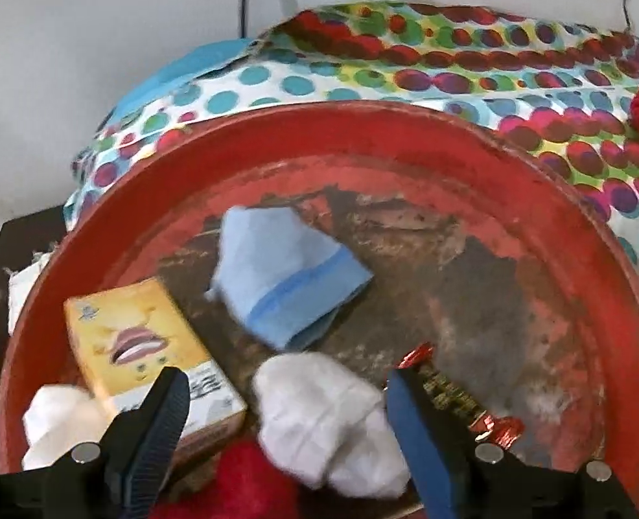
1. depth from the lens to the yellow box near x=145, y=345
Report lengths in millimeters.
About 159 millimeters
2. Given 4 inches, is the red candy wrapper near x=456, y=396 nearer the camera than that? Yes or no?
No
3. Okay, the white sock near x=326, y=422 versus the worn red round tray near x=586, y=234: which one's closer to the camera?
The white sock
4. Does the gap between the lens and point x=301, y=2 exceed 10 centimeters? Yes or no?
Yes
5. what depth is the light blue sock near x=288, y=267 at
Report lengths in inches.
About 7 inches
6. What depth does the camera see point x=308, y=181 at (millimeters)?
About 241 millimeters
